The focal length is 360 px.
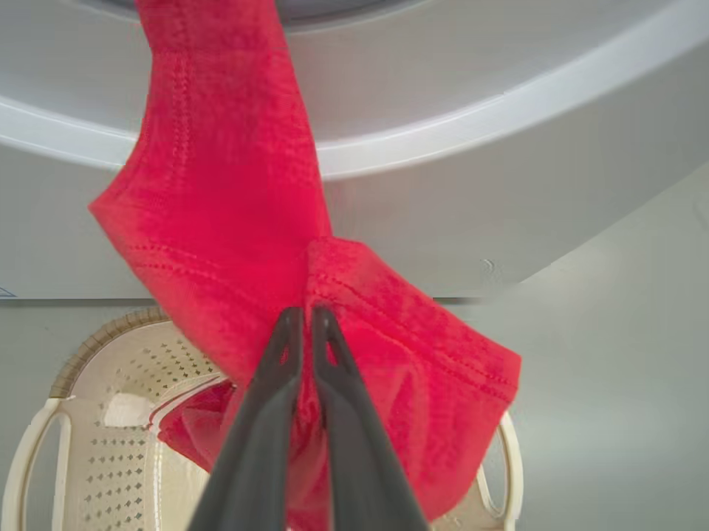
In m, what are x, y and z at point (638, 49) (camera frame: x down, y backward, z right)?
(-0.089, -0.154, 0.117)

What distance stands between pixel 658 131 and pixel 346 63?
0.167 meters

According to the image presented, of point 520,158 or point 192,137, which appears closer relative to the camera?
point 192,137

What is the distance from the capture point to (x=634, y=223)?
1.877 feet

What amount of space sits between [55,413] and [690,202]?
870 millimetres

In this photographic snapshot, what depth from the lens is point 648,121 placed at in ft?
0.617

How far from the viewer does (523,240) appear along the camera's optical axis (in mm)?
308

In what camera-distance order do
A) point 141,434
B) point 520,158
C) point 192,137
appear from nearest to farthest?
1. point 192,137
2. point 520,158
3. point 141,434

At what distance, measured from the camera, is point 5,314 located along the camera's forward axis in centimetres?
32.1

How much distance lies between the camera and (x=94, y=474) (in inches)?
9.02

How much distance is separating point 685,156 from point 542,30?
0.458ft

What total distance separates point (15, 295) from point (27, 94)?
9.64 inches

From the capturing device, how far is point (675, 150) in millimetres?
216

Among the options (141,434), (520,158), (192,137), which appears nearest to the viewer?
(192,137)

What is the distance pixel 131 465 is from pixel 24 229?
20.3 cm

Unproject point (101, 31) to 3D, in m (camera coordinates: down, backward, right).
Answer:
(-0.091, -0.125, -0.098)

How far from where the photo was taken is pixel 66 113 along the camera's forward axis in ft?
0.504

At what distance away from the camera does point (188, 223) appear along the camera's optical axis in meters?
0.128

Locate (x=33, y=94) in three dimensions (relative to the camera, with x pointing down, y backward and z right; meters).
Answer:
(-0.077, -0.142, -0.144)

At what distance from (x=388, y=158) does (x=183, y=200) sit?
0.111 metres

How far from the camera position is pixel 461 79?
17.1cm

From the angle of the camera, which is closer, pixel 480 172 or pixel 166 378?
pixel 480 172

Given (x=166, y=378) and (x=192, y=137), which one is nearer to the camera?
(x=192, y=137)
